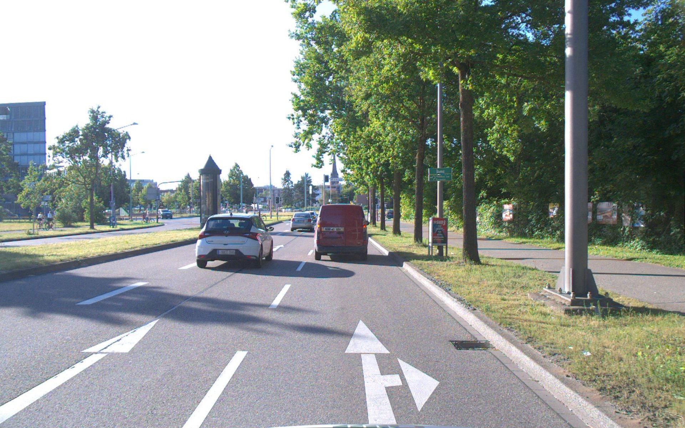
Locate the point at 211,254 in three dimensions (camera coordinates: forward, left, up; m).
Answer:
(14.42, 3.43, -1.05)

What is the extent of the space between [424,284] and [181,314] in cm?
559

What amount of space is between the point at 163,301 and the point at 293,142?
27.3m

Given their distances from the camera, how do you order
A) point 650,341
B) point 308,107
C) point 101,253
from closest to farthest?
point 650,341 < point 101,253 < point 308,107

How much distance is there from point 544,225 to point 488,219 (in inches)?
196

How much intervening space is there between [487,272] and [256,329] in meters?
6.87

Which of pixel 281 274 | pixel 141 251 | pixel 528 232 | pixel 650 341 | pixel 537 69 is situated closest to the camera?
pixel 650 341

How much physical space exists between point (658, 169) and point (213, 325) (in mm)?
15719

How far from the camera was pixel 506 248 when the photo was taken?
71.8 feet

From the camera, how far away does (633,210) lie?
846 inches

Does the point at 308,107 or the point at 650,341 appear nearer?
the point at 650,341

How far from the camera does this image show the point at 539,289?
34.0 ft

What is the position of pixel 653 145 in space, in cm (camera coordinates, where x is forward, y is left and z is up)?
(1801, -955, 194)

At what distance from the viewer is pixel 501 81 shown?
17540mm

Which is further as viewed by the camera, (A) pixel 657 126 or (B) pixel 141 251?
(B) pixel 141 251

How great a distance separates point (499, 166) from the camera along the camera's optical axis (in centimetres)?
3257

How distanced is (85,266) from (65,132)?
40.7 metres

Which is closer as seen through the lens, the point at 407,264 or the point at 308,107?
the point at 407,264

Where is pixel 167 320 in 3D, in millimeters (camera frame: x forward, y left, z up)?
(8103, 2544, -1478)

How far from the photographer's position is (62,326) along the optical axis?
7.71 metres

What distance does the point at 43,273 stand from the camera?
13.9 metres

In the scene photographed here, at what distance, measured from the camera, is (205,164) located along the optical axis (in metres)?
43.0

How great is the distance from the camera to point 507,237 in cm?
2792
